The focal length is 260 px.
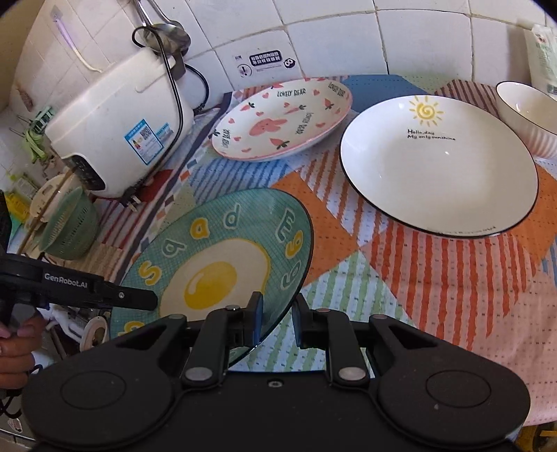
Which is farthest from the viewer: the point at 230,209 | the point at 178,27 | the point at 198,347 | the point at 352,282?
the point at 178,27

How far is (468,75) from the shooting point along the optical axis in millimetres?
263

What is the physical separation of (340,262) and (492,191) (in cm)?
15.8

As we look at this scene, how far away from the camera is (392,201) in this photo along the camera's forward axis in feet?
0.656

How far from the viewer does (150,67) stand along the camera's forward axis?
325mm

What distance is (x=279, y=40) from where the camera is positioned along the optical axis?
1.129 ft

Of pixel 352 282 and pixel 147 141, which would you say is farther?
pixel 147 141

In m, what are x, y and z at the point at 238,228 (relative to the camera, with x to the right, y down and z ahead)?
(-0.031, -0.011, 0.218)

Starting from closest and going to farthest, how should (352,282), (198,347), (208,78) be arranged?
(198,347) → (352,282) → (208,78)

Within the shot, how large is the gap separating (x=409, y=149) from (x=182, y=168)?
1.061ft

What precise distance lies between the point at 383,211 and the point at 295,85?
0.971ft

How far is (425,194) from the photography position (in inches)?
7.86

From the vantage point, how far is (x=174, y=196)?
345mm

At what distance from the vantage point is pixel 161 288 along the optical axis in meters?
0.213

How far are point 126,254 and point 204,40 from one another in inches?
16.12

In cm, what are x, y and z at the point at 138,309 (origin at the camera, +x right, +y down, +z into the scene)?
(-11.9, 6.0, 20.0)

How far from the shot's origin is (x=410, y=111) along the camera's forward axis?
246mm

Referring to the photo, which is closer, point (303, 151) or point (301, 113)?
point (303, 151)

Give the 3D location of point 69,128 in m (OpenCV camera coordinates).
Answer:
(-0.303, -0.167, 0.268)

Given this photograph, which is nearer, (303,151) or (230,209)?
(230,209)

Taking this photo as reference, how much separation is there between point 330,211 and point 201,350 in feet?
0.632

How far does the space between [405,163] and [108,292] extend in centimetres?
28.6

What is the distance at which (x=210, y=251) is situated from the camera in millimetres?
220
